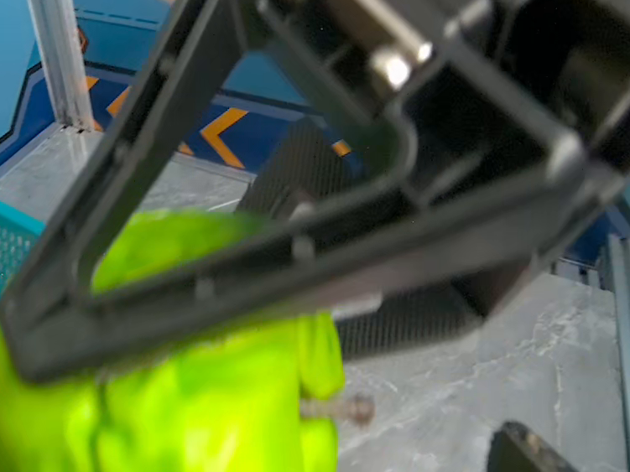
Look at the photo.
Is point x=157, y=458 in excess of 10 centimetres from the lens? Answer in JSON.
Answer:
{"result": false}
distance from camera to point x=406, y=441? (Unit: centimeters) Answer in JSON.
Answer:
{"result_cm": 50.6}
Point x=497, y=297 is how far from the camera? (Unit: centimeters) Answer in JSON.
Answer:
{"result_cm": 13.1}
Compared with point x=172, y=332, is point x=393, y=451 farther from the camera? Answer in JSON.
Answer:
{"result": true}
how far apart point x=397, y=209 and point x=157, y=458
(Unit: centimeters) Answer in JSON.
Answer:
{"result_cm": 4.6}
